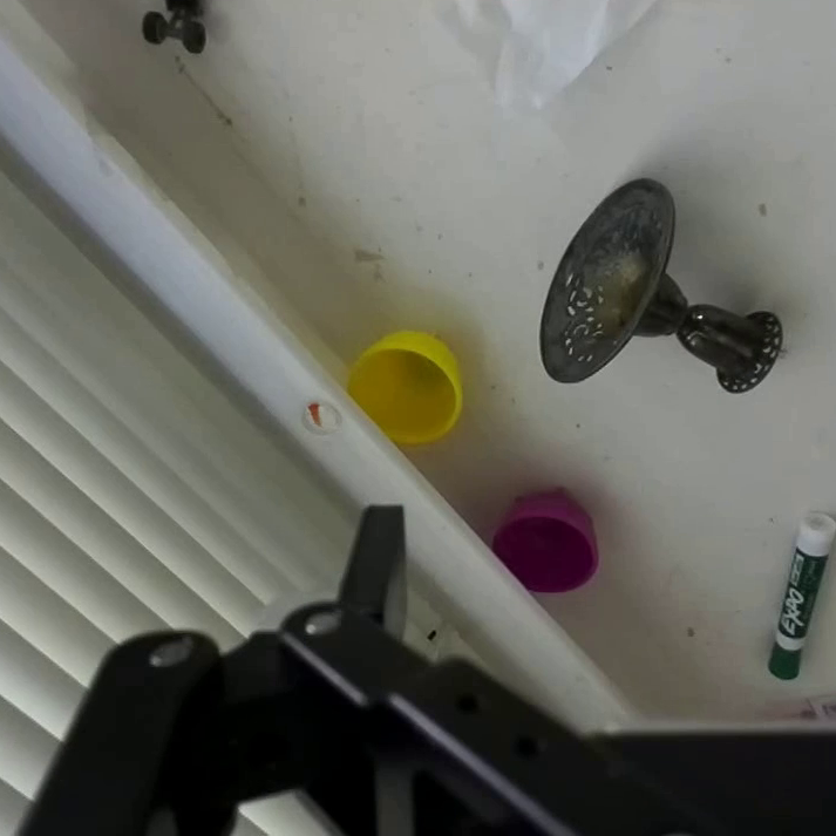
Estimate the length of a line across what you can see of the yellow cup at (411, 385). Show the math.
Actual size ~ 6.1 cm
Opposite edges: (371, 345), (453, 427)
Size in pixels = sqrt((453 - 371)**2 + (427 - 345)**2) = 116 px
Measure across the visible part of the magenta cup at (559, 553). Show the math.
Actual size ~ 6.3 cm
Opposite edges: (512, 502), (586, 582)
Size in pixels = sqrt((586 - 512)**2 + (582 - 502)**2) = 109 px
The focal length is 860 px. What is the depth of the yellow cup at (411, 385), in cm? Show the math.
Depth = focal length * actual size / size in pixels = 860 * 6.1 / 116 = 45.2 cm
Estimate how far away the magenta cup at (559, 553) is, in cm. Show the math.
Depth = focal length * actual size / size in pixels = 860 * 6.3 / 109 = 49.7 cm
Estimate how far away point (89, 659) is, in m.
0.32
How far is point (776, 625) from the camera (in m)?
0.53
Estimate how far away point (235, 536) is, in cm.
38.1
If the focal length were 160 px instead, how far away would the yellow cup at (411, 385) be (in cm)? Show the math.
Depth = focal length * actual size / size in pixels = 160 * 6.1 / 116 = 8.4 cm
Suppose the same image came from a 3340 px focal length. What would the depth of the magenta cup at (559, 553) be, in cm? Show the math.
Depth = focal length * actual size / size in pixels = 3340 * 6.3 / 109 = 193.0 cm
